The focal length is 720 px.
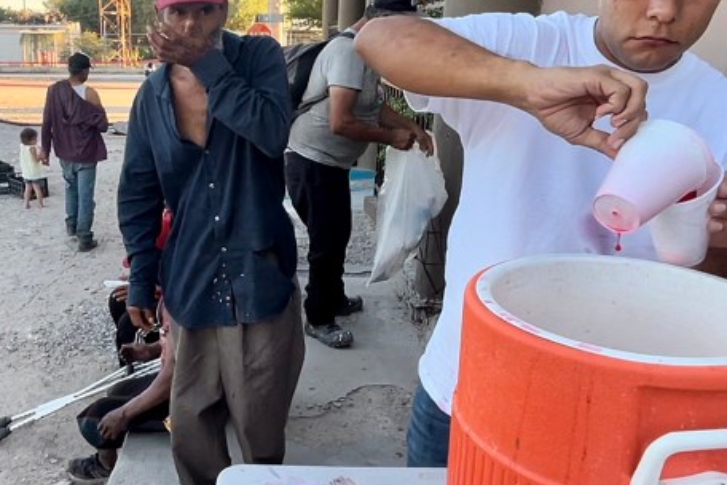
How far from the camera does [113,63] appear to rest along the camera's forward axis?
1499 inches

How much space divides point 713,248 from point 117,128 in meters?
14.5

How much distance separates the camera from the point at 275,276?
242 cm

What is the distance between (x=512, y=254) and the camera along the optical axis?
139 centimetres

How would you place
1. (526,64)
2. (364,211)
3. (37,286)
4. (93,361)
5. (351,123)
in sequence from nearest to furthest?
1. (526,64)
2. (351,123)
3. (93,361)
4. (37,286)
5. (364,211)

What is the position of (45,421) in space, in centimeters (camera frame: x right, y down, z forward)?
(-176, 99, 387)

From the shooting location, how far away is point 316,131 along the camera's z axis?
4.07m

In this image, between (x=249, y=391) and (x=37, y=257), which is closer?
(x=249, y=391)

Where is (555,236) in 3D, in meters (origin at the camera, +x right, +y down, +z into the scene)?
(0.36, -0.01, 1.37)

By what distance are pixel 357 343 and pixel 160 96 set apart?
89.4 inches

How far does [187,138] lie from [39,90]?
2375 cm

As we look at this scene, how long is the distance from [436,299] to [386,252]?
627 mm

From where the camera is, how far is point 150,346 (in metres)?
3.63

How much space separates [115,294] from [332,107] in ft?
5.22

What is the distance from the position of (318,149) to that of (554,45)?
9.08ft

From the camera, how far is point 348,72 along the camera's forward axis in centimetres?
380

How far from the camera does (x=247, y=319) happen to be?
7.84ft

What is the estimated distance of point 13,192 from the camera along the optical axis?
9.04 metres

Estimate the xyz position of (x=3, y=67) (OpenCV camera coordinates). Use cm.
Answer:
(-1669, -810, 3222)

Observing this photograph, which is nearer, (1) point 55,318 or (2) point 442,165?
(2) point 442,165

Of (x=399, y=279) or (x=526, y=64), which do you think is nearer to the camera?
(x=526, y=64)

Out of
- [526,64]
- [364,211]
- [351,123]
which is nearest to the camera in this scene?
[526,64]

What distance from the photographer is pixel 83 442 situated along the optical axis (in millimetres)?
3682
